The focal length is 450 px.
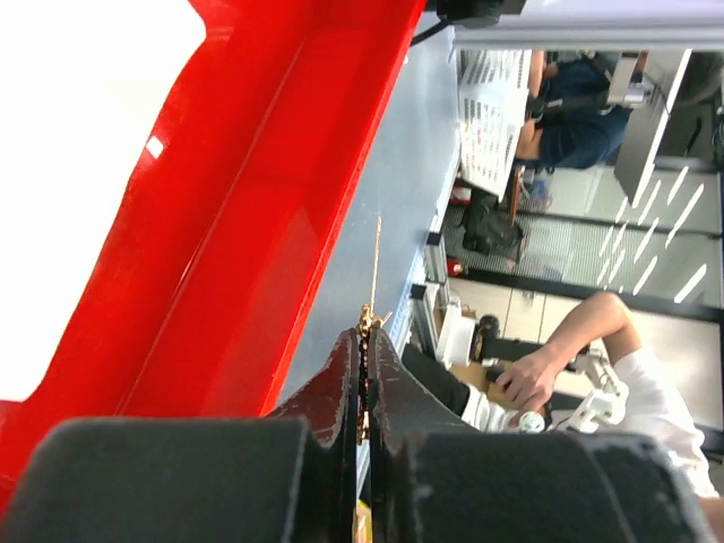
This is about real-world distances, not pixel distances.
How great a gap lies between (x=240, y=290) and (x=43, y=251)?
92 mm

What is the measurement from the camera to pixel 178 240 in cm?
24.0

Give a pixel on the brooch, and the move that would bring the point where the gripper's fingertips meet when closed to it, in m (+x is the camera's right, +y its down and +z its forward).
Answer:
[364,329], offset (0.001, -0.002, -0.018)

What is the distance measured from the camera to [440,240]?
0.819 m

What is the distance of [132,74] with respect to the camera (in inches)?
7.58

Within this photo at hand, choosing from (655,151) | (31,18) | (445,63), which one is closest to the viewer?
(31,18)

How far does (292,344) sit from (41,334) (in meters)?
0.107

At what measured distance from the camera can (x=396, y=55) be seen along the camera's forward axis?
30.4 centimetres

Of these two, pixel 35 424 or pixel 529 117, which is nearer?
pixel 35 424

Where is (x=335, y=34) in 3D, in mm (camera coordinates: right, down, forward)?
(-24, -173, 319)

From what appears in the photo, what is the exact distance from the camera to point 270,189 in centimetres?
26.8

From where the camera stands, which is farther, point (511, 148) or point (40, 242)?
point (511, 148)

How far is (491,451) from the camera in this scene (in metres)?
0.032

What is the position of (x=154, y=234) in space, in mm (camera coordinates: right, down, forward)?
(-109, -20, 224)

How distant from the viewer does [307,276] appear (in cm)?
24.0

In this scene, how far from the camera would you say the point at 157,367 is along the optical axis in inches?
8.97

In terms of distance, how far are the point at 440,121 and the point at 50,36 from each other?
682mm

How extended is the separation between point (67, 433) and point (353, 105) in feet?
0.928
